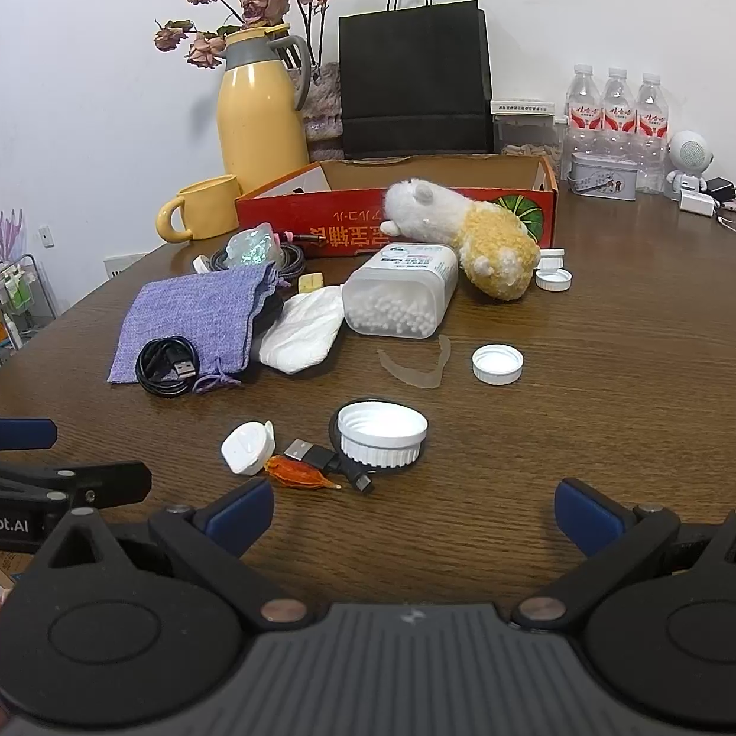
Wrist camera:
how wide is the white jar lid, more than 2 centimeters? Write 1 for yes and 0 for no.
1
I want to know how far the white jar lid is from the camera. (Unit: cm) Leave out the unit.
19.1
